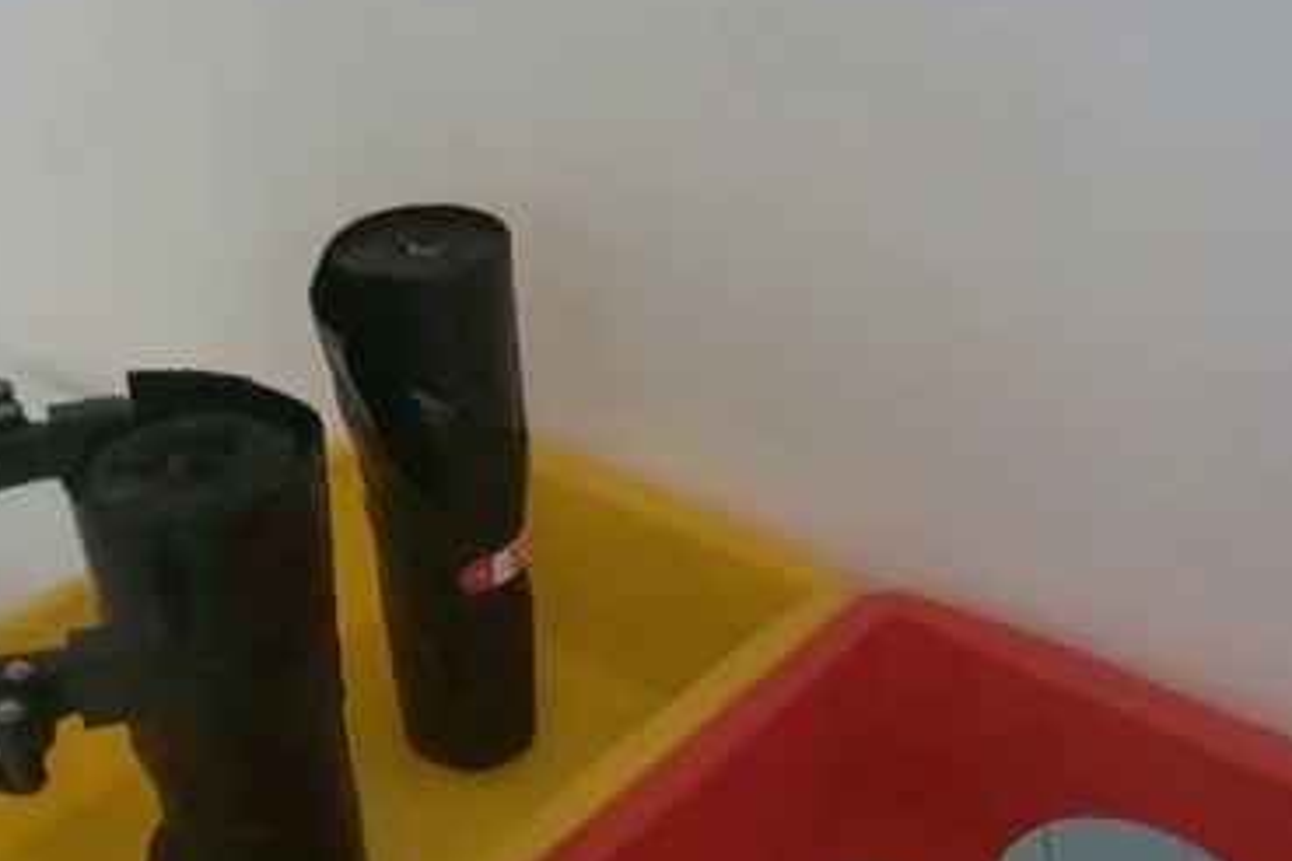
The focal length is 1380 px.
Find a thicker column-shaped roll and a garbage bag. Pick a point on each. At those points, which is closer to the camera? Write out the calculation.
Thicker column-shaped roll: pixel (236, 628), depth: about 25.6 cm
Garbage bag: pixel (414, 383), depth: about 33.2 cm
Depths: 25.6 < 33.2
Closer to the camera: thicker column-shaped roll
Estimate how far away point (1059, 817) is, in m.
0.344
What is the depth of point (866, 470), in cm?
37.1
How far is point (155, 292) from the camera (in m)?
0.565
